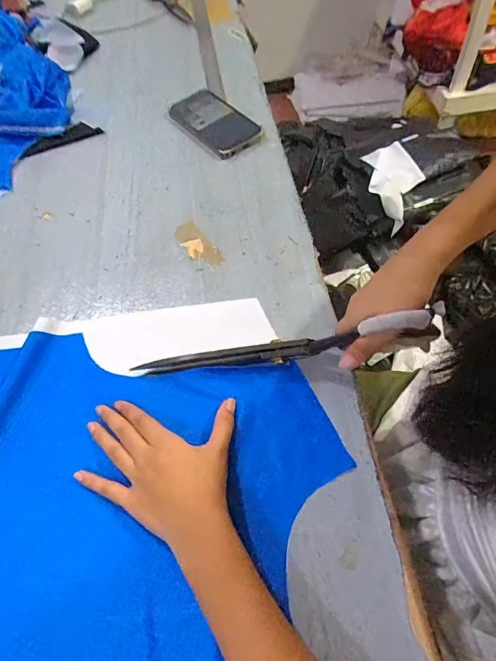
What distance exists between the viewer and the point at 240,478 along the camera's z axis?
0.365m

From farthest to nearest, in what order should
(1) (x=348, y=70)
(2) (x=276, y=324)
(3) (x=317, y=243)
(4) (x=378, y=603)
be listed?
(1) (x=348, y=70) > (3) (x=317, y=243) > (2) (x=276, y=324) > (4) (x=378, y=603)

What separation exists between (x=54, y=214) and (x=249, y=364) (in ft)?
1.255

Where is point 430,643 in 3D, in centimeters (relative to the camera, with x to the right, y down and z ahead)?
(12.7, 21.9, 29.0)

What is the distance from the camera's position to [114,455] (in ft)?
1.204

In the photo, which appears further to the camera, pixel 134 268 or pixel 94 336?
pixel 134 268

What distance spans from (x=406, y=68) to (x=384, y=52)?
13.9 centimetres

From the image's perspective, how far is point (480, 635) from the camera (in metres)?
0.369

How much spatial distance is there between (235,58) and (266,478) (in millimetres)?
783

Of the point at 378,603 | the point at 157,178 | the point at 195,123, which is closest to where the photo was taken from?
the point at 378,603

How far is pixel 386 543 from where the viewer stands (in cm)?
32.7

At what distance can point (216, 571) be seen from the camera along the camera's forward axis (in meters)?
0.285

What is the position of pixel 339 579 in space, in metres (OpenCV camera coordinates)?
(0.070, 0.190, 0.317)

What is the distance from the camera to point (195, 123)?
2.198 ft

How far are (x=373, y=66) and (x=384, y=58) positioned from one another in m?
0.065

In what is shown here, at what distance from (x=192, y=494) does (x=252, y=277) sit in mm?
260

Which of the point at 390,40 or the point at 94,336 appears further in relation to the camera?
the point at 390,40

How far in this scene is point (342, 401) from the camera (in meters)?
0.396

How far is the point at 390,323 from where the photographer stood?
332mm

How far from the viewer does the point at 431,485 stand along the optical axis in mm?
402

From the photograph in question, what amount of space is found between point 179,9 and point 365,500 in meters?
1.076

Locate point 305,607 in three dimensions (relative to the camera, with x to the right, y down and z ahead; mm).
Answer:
(43, 205, 308)
